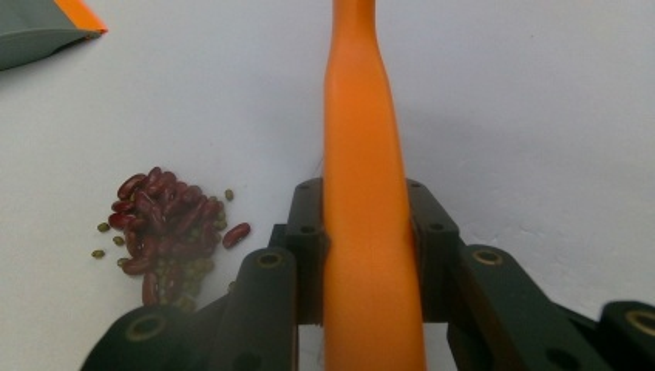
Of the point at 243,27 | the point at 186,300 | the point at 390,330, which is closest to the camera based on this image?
the point at 390,330

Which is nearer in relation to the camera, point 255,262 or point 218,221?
point 255,262

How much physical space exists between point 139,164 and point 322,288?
0.15 m

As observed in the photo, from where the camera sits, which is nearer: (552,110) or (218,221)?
(218,221)

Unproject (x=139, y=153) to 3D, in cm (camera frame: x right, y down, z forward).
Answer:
(-10.3, -1.7, 18.4)

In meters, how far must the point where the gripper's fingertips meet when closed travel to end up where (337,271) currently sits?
0.04

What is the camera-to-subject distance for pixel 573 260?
0.14 meters

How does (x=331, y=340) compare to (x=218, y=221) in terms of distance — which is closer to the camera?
(x=331, y=340)

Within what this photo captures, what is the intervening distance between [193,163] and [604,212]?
8.02 inches

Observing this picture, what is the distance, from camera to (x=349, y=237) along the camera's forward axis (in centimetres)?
8.1

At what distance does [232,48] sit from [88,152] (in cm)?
10.8

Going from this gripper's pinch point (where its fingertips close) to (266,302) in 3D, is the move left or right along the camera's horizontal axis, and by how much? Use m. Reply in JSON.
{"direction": "left", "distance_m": 0.019}

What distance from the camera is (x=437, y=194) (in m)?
0.16

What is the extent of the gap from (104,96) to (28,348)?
14.2cm

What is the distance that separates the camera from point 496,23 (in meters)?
0.22

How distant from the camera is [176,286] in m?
0.14

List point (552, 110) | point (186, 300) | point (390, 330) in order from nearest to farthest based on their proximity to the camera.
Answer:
point (390, 330) → point (186, 300) → point (552, 110)

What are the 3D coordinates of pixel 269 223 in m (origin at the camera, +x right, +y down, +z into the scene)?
(-0.027, 0.018, 0.160)

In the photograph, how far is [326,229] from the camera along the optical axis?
0.277 ft

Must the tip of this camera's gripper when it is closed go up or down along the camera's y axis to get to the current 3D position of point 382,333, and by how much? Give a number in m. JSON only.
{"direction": "down", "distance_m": 0.025}

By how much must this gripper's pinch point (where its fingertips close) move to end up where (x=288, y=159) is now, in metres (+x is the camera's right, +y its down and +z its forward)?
(-0.029, -0.020, 0.065)

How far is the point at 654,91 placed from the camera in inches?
7.45

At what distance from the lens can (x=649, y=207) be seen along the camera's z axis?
0.16 meters

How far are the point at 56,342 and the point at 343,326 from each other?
13.7 cm

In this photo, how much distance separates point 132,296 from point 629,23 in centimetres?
32.9

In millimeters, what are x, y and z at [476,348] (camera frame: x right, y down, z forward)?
(28, 31, 62)

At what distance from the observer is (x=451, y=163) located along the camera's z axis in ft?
0.56
